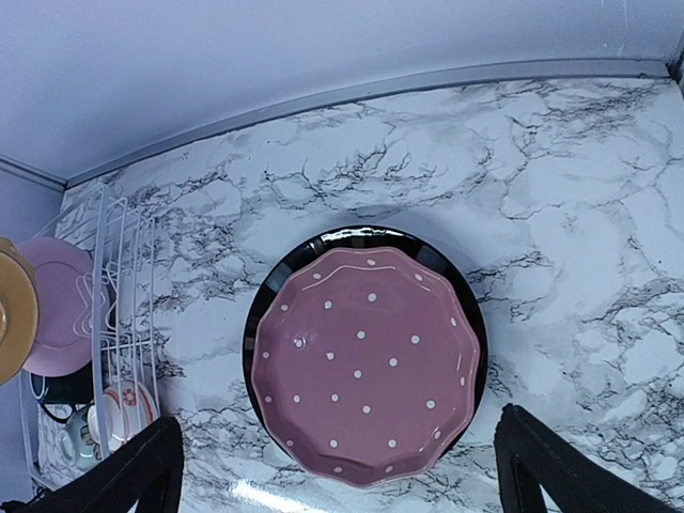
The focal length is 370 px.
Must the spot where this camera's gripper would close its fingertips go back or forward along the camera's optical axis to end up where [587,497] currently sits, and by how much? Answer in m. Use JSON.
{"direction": "back", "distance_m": 0.044}

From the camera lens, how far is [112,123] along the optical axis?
0.505 meters

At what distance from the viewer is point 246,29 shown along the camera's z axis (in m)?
0.323

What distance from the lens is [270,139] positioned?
42.6 centimetres

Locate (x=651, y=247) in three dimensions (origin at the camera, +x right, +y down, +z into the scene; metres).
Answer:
(0.261, -0.005, 0.224)

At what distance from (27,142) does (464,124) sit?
2.615 feet

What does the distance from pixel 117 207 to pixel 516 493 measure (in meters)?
0.663

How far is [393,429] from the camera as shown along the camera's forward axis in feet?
0.857

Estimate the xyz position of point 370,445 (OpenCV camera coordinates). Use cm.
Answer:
(2.9, 15.2, 26.6)

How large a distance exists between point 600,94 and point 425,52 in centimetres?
18.3

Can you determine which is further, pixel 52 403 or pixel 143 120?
pixel 143 120

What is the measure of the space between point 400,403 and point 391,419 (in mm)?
15

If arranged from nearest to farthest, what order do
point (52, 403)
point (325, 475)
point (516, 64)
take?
1. point (325, 475)
2. point (516, 64)
3. point (52, 403)

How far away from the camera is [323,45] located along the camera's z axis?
0.343 metres

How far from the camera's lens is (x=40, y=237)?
1.295ft

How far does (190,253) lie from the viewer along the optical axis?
1.456 ft

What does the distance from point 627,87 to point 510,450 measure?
36.0 centimetres

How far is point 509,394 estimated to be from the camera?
256 mm

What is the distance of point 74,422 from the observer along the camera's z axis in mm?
394

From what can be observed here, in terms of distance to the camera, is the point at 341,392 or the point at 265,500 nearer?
the point at 341,392

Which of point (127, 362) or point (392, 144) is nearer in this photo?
point (392, 144)

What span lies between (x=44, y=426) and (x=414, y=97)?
3.106ft

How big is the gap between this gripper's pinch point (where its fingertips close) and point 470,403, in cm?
17.0

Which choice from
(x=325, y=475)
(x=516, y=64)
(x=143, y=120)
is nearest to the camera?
(x=325, y=475)

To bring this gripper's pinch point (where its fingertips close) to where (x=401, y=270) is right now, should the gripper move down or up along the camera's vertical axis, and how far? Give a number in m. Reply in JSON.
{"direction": "up", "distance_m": 0.038}

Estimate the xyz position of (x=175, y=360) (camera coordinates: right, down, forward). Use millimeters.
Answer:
(-197, 133, 419)

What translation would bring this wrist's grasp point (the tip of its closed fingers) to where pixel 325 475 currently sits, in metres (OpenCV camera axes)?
(-0.009, 0.128, 0.168)
